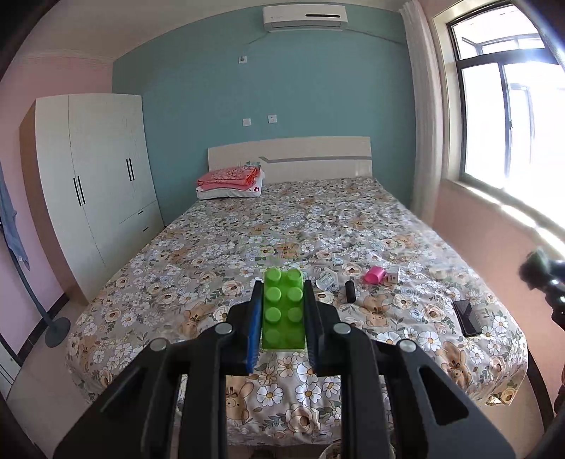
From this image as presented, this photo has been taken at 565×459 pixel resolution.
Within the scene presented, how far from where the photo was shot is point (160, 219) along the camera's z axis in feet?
8.508

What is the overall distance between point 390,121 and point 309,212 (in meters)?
1.529

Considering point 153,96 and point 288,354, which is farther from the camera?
point 153,96

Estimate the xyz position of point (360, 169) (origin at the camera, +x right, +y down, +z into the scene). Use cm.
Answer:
(80.7, -70.2, 214.2)

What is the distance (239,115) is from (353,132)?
1.232m

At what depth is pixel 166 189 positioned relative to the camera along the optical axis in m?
2.465

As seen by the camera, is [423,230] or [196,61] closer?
[423,230]

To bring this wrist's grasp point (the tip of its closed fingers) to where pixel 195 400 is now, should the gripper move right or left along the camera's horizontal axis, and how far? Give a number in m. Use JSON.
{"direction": "left", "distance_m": 0.026}

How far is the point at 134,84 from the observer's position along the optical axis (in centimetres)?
180.7

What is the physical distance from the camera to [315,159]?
7.072 feet

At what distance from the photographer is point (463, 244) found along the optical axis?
139.4 cm

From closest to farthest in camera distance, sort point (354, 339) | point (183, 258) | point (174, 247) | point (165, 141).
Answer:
point (354, 339) < point (183, 258) < point (174, 247) < point (165, 141)

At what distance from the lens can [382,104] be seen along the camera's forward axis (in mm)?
1848

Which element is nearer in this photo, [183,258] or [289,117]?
[183,258]

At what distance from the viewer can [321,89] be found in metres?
1.870

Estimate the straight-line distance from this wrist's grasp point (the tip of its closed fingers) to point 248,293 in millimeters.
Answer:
668

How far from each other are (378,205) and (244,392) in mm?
1466

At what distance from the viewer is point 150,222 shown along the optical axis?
7.795ft

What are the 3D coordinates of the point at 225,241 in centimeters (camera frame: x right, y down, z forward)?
(-33.7, 3.5, 118.3)

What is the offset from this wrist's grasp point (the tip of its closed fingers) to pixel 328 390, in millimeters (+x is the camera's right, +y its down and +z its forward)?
(101, 329, 274)

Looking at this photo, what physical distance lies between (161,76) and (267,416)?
123.69 inches

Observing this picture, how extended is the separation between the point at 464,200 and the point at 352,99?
4.899ft

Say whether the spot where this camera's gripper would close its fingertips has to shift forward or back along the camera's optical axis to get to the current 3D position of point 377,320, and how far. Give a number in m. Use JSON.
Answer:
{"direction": "forward", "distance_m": 0.450}

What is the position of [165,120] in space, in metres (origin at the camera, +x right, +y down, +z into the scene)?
(-1.464, -1.391, 2.072)

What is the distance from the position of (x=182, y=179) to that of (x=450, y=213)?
2.963 metres

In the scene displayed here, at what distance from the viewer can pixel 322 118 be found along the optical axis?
2.011 m

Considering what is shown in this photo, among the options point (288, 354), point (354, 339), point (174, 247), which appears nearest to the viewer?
point (354, 339)
